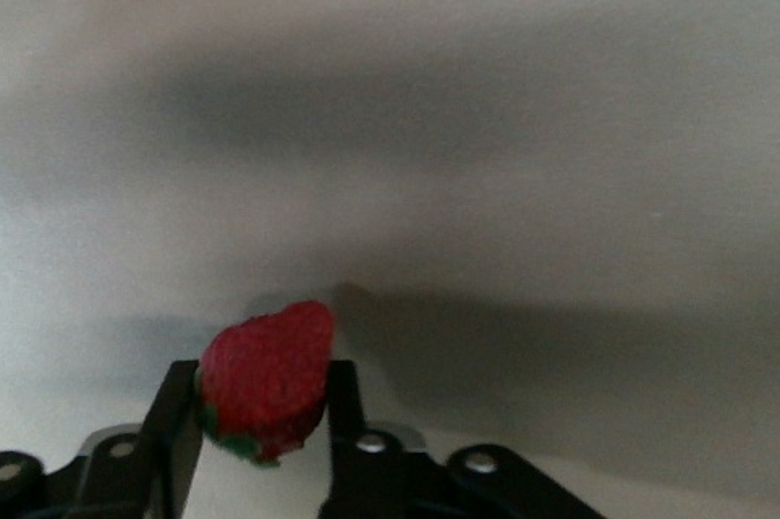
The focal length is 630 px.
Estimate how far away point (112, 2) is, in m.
0.16
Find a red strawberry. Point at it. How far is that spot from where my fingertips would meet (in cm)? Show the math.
Where the fingertips would meet: at (262, 396), depth ≈ 16.4 cm
Red strawberry: at (261, 375), depth ≈ 13.3 cm
Ahead = object depth - fingertip depth = 13.3 - 16.4 = -3.1 cm
Right of the fingertips ≈ 0.2 cm
Down from the fingertips ≈ -1.6 cm
Straight-line distance = √(ahead² + right² + down²) = √((-3.1)² + 0.2² + (-1.6)²) = 3.5 cm
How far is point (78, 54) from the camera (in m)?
0.17
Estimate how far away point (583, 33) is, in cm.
10.9
